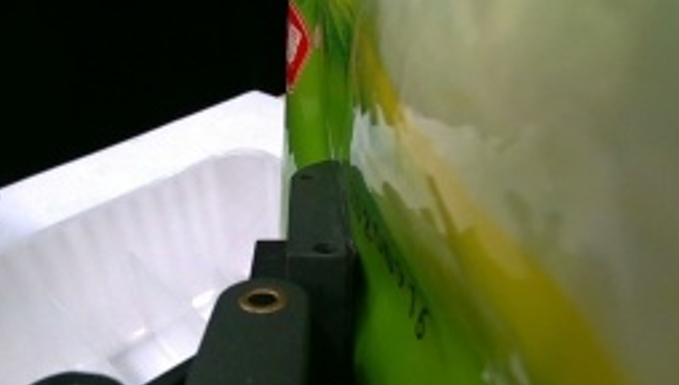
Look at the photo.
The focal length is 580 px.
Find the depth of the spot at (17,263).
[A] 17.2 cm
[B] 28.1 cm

[B] 28.1 cm

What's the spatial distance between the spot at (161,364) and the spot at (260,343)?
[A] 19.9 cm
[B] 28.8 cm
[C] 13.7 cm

[B] 28.8 cm

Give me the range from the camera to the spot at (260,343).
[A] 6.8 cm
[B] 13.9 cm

[A] 6.8 cm

